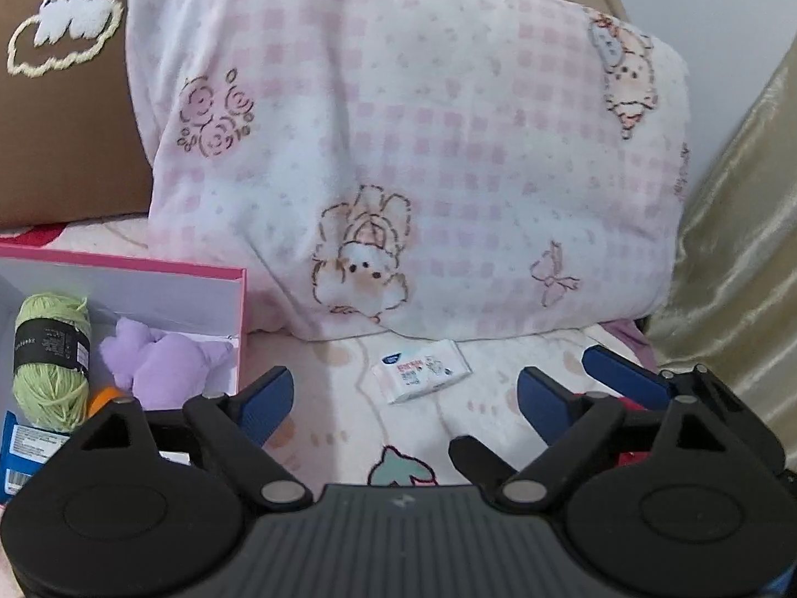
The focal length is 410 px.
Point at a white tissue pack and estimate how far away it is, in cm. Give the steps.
Pixel: (421, 371)
Endpoints: (415, 351), (429, 394)
Apparent span = sqrt((429 - 415)^2 + (394 - 351)^2) = 45 px
True span: about 4.5 cm
Depth = focal length * true span / apparent span = 410 * 4.5 / 45 = 41.0 cm
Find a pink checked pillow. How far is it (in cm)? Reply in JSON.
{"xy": [424, 145], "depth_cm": 35.7}
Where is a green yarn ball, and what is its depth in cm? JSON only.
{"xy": [51, 360], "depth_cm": 23.0}
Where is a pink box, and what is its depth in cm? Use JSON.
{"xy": [186, 268], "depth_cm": 28.6}
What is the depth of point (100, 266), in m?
0.267
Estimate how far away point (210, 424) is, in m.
0.089
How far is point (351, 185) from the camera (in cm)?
34.6
